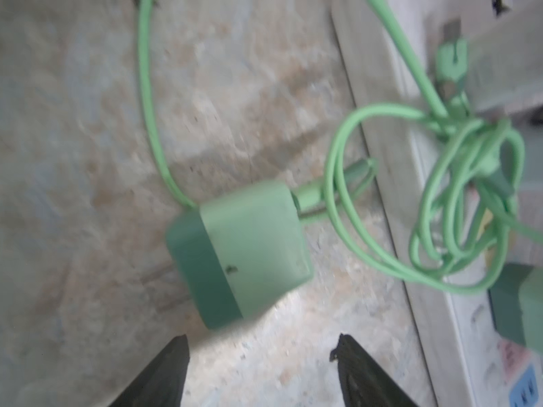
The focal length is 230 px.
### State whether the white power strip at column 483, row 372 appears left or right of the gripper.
right

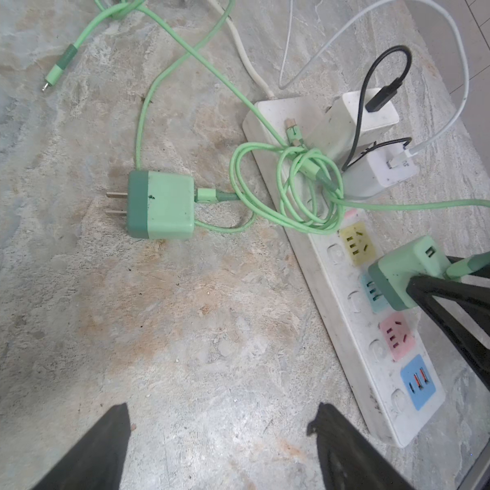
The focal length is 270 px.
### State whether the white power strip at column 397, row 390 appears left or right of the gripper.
right

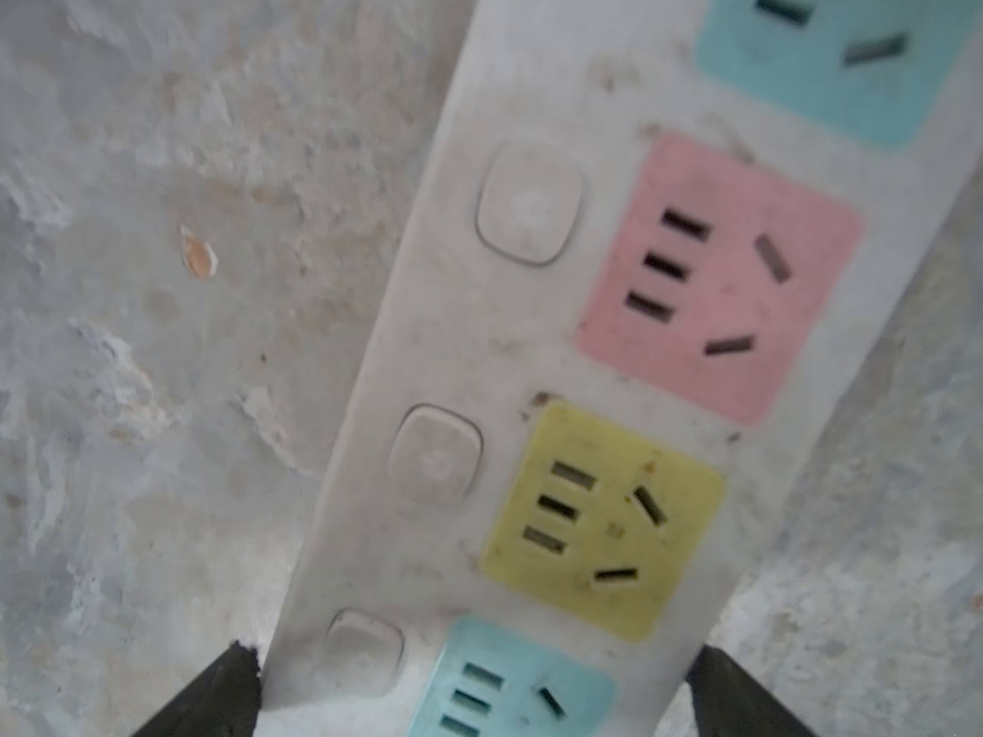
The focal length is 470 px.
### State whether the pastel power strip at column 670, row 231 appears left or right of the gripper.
right

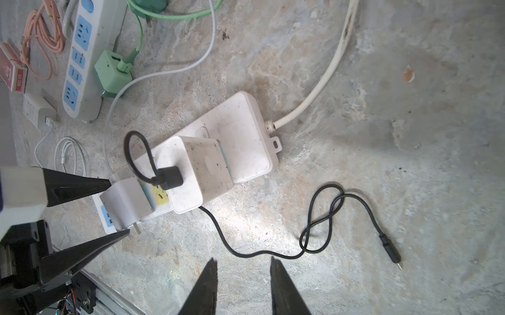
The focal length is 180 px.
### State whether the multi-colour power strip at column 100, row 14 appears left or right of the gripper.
left

